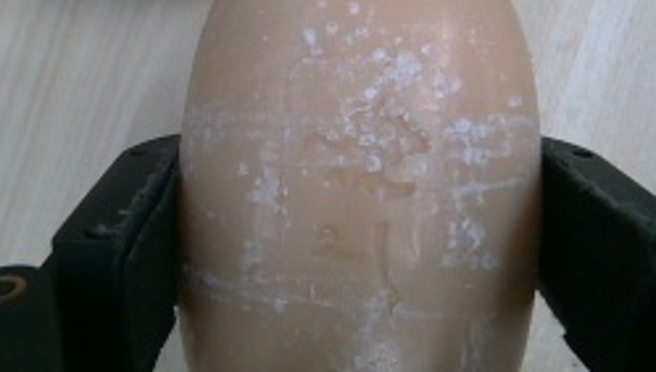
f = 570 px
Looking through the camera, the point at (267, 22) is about 3.0 inches away.
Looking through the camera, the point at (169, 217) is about 3.2 inches away.
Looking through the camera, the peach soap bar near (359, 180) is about 2.9 inches away.
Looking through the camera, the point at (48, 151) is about 6.4 inches away.
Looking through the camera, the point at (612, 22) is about 6.3 inches away.
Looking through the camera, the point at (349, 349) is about 3.0 inches away.
